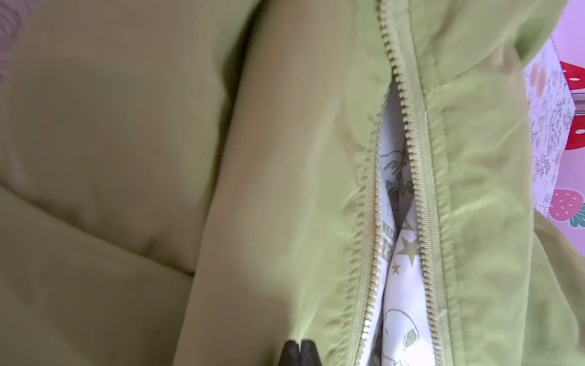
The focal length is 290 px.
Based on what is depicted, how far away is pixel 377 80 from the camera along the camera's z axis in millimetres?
109

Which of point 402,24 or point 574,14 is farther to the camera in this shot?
point 574,14

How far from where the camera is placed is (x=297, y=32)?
0.082m

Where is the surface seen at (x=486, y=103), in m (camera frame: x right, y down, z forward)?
(0.083, -0.031, 0.120)

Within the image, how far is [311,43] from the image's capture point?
0.083 m

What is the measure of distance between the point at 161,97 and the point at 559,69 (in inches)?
22.85

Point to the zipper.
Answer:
(417,171)

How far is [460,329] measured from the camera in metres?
0.140

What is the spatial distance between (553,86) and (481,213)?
449mm

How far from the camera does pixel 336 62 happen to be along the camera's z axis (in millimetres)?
90

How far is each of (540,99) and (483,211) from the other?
0.390 m

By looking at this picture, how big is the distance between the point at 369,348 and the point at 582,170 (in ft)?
2.311

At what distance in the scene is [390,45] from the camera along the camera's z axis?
4.13 inches

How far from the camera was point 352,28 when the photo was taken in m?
0.094

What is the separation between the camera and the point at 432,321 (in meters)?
0.140

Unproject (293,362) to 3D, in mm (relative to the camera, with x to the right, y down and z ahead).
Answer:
(0, 46, 77)

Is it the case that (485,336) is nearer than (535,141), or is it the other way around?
(485,336)

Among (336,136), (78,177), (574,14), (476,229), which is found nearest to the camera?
(78,177)
